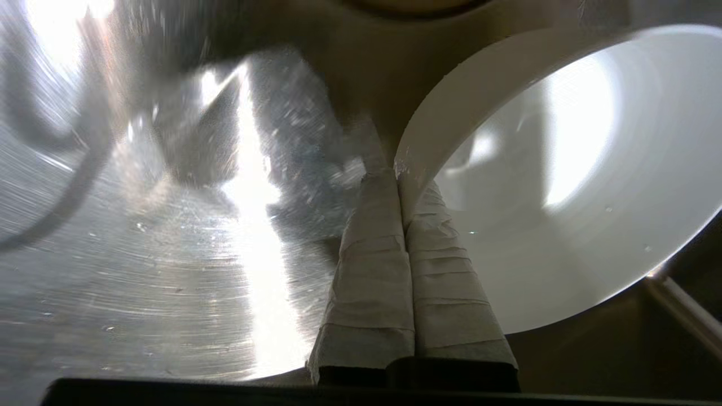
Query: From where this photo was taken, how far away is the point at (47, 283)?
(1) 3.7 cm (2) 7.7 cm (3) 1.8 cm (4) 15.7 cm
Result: 4
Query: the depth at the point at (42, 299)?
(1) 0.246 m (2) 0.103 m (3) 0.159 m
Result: 3
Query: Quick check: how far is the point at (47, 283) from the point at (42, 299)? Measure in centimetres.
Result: 0.9 cm.
